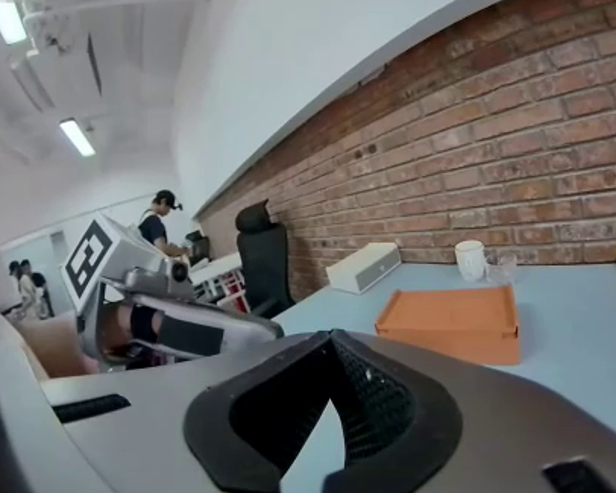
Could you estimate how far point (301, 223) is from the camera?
131.5 cm

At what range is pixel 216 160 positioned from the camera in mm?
1824

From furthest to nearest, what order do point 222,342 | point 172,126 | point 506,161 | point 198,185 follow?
1. point 172,126
2. point 198,185
3. point 506,161
4. point 222,342

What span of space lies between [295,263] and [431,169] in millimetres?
1103

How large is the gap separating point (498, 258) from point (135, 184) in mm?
5443

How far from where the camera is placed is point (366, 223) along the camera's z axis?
0.906 m

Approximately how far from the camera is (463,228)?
590mm

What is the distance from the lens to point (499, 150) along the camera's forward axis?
0.431 metres

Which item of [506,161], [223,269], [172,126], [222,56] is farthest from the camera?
[172,126]

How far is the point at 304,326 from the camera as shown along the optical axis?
63.9 cm

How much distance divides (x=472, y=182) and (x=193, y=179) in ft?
10.769

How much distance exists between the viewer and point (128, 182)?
3.875 metres

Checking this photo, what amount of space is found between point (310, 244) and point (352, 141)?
658 mm

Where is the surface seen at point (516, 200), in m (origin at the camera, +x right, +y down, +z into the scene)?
(0.531, -0.104, 0.443)

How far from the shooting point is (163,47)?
5.655ft

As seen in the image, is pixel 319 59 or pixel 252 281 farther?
pixel 252 281

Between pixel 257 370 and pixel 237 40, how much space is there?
4.941ft

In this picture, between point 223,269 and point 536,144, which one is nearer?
point 536,144

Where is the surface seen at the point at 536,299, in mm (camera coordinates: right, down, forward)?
(478, 128, 352)

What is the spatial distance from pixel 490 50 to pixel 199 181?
9.752ft

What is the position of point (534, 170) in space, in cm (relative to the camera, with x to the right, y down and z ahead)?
(54.2, -16.9, 37.9)

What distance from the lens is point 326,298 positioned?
0.772 m

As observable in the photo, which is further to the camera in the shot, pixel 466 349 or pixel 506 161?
pixel 506 161
